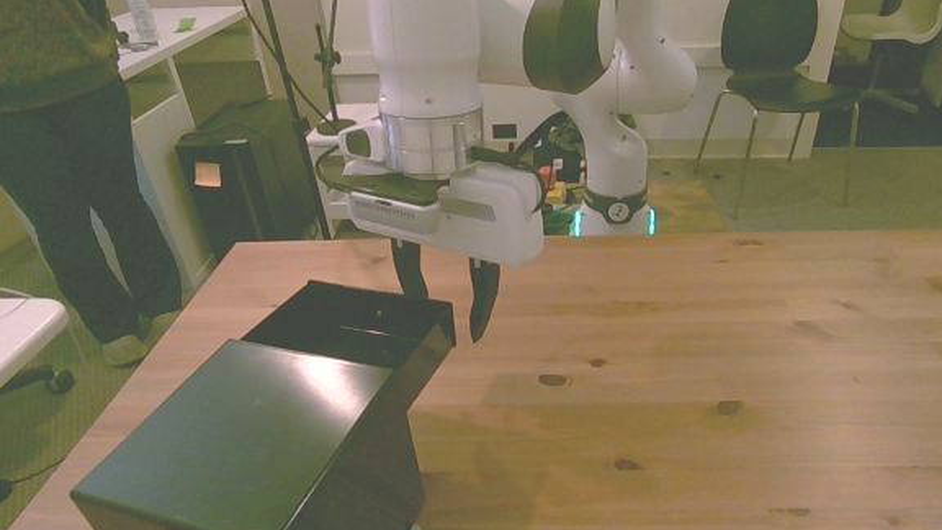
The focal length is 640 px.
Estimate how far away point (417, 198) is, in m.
0.56
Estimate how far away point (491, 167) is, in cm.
52.5
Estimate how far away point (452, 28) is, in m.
0.47
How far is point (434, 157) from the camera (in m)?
0.51
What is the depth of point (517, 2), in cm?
51.4
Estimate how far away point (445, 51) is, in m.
0.48
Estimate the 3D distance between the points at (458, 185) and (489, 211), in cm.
3.4
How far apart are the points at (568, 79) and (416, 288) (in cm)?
24.9
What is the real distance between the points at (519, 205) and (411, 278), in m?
0.17
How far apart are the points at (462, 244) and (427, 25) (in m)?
0.18
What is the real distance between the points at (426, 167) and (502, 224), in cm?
7.7
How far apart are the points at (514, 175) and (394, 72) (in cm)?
12.0
